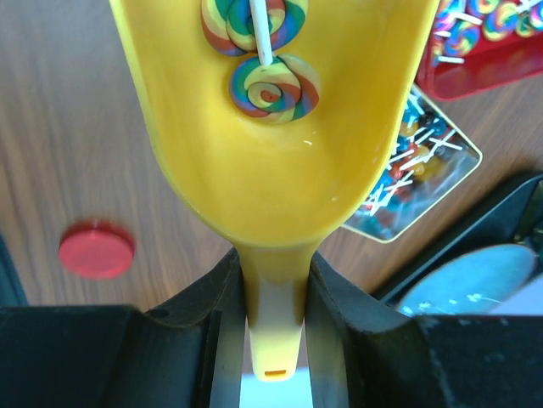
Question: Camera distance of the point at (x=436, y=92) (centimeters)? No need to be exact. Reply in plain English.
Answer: Seen from the camera, the point at (x=436, y=92) lies at a depth of 22 cm.

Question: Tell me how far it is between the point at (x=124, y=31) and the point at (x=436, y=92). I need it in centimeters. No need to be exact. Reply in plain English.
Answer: The Euclidean distance from the point at (x=124, y=31) to the point at (x=436, y=92) measures 21 cm.

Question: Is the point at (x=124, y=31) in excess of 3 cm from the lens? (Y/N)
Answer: Y.

